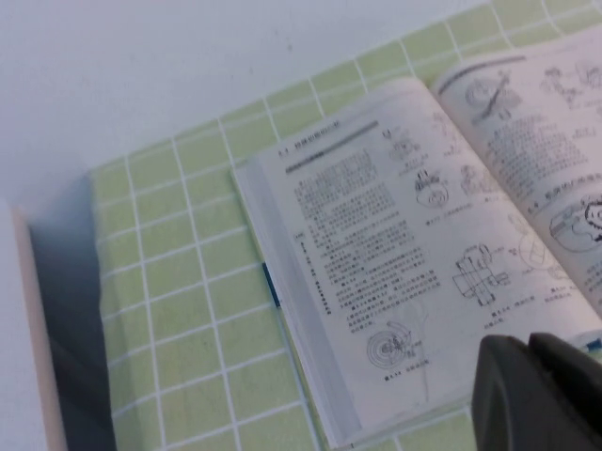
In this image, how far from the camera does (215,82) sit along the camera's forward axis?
0.559 meters

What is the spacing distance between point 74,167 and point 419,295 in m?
0.373

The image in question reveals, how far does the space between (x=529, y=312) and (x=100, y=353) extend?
0.622 meters

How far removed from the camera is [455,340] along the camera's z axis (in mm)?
378

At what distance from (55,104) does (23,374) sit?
23.6 centimetres

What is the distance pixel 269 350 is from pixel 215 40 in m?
0.289

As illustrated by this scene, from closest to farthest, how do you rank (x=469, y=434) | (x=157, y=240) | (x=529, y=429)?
(x=529, y=429) → (x=469, y=434) → (x=157, y=240)

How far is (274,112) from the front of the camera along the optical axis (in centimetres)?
57.6

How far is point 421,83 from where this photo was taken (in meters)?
0.538

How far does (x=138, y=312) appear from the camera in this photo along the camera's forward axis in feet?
1.557

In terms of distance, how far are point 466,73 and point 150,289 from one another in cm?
34.2

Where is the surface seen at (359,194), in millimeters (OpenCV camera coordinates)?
(52, -32, 469)

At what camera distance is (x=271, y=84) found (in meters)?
0.584

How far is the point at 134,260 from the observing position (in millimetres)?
509

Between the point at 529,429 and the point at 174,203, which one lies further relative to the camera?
the point at 174,203

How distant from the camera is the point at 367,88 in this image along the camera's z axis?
567 millimetres

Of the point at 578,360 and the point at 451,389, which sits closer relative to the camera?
the point at 578,360

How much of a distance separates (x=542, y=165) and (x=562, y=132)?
0.137 ft

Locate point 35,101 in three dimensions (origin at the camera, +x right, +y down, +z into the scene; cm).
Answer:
(-23.1, -11.6, 50.5)

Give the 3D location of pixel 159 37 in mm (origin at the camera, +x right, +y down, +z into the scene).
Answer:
(-121, -172, 501)

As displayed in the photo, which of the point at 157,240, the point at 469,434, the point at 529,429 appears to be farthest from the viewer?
the point at 157,240

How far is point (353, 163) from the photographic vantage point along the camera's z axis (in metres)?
0.488

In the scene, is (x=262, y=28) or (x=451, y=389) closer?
(x=451, y=389)
